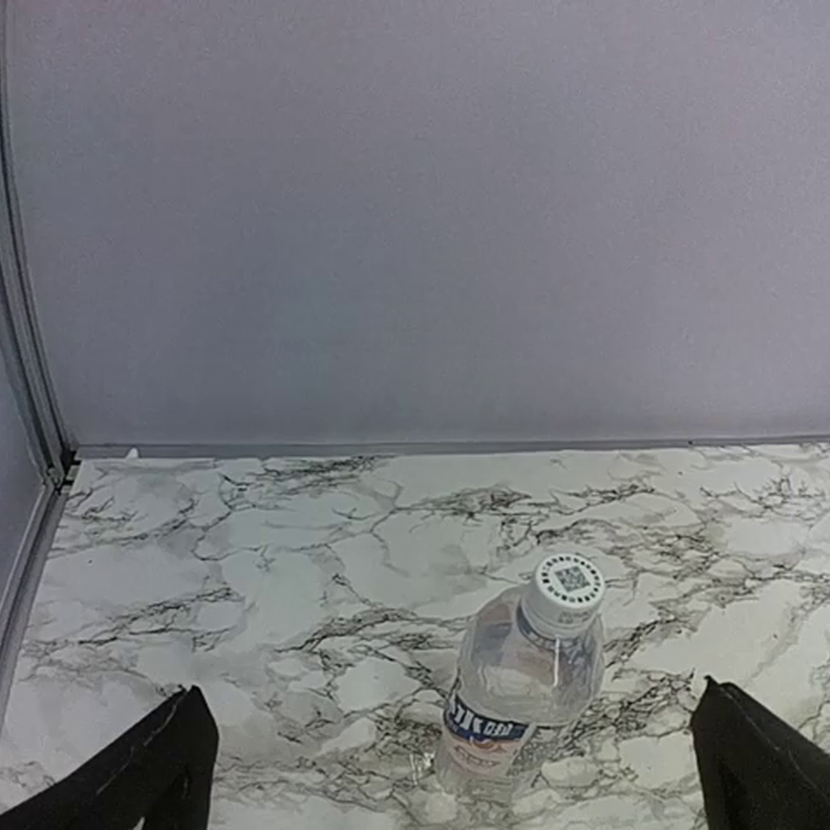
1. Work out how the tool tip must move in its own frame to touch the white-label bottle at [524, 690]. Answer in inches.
1.2 inches to the right, then 4.2 inches down, then 3.8 inches forward
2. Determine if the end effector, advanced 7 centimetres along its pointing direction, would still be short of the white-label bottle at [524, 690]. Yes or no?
Yes
